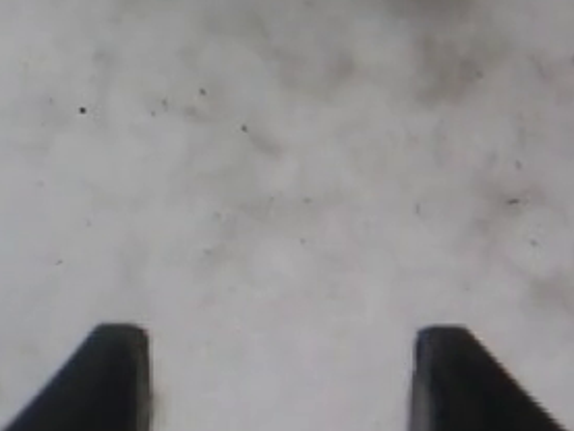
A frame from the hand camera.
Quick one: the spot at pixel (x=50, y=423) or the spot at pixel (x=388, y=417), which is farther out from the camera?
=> spot at pixel (x=388, y=417)
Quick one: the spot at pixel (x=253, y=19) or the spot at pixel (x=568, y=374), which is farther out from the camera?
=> spot at pixel (x=253, y=19)
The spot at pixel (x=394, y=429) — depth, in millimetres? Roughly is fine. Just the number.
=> 226
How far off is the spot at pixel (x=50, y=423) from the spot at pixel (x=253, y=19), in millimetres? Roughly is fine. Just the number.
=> 180
